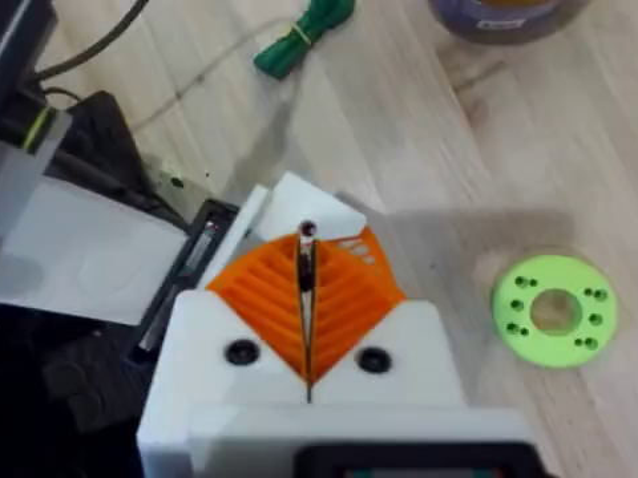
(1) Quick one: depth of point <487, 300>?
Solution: 420 millimetres
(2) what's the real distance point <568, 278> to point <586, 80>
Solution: 161 millimetres
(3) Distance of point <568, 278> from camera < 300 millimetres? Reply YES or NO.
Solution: NO
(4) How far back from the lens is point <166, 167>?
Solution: 465 millimetres
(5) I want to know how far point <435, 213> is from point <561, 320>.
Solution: 133 millimetres
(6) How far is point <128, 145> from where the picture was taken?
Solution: 465 millimetres
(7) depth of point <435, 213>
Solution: 424 millimetres
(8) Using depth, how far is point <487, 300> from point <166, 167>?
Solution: 317 millimetres
